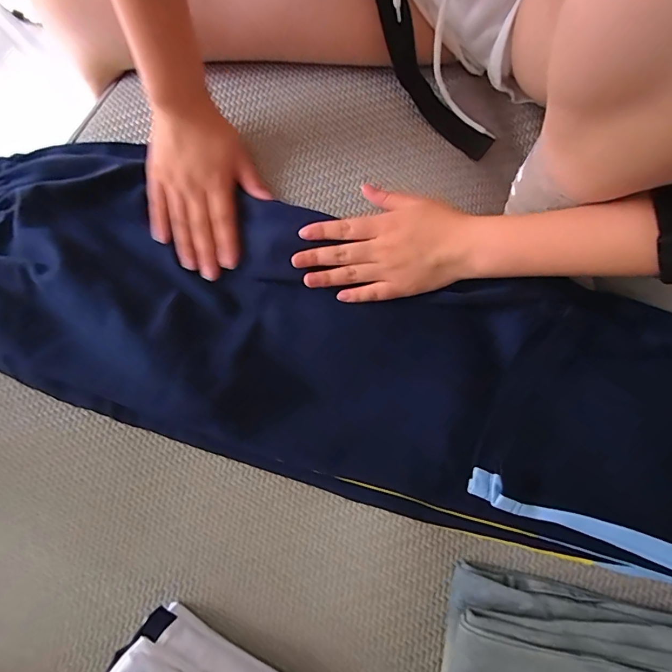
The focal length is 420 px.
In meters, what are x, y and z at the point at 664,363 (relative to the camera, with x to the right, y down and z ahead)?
(0.297, 0.024, 0.366)

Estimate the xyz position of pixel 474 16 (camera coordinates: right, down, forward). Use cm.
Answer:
(11.8, -27.3, 35.2)

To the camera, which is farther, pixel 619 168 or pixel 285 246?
pixel 285 246

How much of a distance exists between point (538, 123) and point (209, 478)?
0.494 metres

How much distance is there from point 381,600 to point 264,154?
426 mm

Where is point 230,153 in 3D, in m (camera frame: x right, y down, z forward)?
(-0.096, -0.168, 0.390)

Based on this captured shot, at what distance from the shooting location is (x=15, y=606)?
386mm

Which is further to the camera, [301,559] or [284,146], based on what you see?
[284,146]

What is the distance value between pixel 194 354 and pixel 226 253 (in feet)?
0.326

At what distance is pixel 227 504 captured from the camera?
385 millimetres

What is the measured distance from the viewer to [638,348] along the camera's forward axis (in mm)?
373

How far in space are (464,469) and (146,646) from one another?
27.6 cm

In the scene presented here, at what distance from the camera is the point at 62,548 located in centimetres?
39.1

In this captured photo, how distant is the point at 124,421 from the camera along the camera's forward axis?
38.4 cm

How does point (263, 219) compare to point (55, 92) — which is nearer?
point (263, 219)

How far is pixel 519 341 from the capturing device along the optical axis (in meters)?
0.376

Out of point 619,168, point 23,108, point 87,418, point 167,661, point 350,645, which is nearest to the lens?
point 619,168

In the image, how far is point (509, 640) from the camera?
307 mm

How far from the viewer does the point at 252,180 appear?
0.400 metres

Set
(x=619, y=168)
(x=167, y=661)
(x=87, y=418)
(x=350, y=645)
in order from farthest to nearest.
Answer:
1. (x=87, y=418)
2. (x=350, y=645)
3. (x=167, y=661)
4. (x=619, y=168)

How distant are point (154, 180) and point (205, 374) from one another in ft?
0.616

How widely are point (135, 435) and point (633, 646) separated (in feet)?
1.443

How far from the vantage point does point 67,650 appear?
38.0cm
